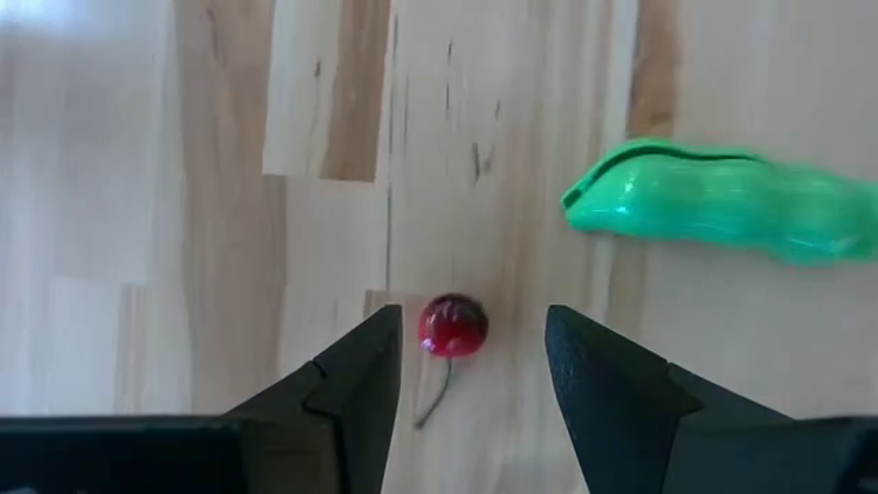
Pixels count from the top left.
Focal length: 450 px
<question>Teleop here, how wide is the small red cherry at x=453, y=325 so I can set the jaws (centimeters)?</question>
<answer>2.5</answer>
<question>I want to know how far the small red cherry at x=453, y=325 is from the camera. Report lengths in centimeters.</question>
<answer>15.2</answer>
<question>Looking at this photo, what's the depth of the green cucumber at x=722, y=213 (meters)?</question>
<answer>0.132</answer>
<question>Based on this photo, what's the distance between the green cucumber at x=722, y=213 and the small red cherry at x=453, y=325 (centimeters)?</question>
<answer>9.0</answer>
